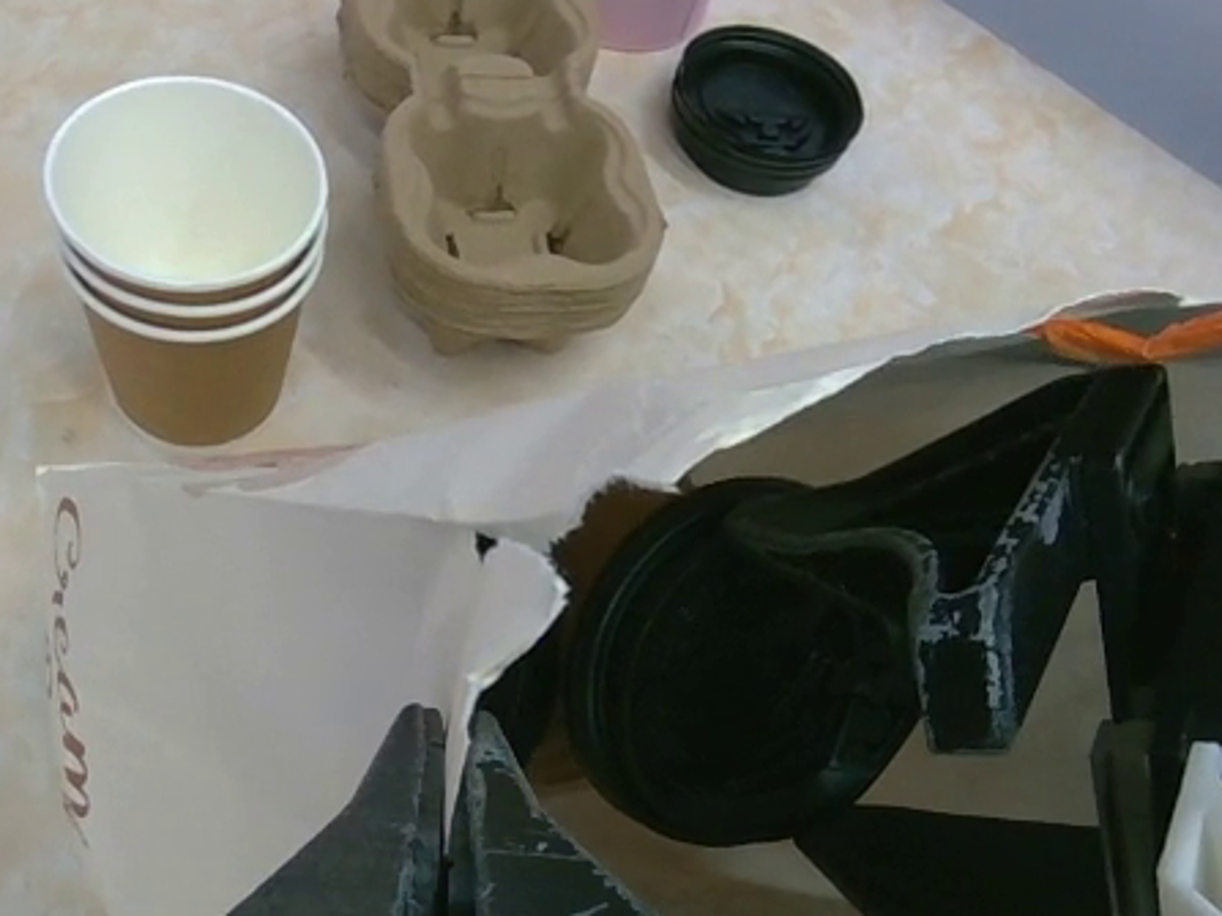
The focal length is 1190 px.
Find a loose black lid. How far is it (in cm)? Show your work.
Position in the image: (766, 108)
Opposite edges: (671, 82), (850, 142)
Span in the image = sqrt((850 - 671)^2 + (142 - 82)^2) = 189 px
Physical span: about 9.3 cm
Depth = focal length * physical span / span in the image = 1190 * 9.3 / 189 = 58.6 cm
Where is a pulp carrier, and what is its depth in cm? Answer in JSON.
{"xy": [490, 143], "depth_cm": 48.2}
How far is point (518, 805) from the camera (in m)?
0.111
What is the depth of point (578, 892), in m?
0.089
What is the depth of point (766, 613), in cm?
25.9
